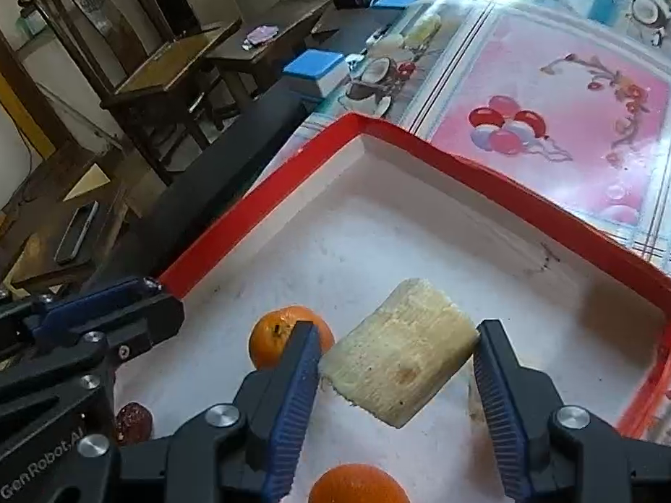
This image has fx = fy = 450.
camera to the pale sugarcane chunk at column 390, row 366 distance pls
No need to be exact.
10 cm.

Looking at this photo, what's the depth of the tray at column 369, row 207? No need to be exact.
About 24 cm.

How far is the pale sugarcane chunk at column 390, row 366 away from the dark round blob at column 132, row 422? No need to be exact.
About 16 cm, straight-line.

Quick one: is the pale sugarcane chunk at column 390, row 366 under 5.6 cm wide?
Yes.

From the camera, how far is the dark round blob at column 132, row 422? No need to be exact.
About 17 cm from the camera.

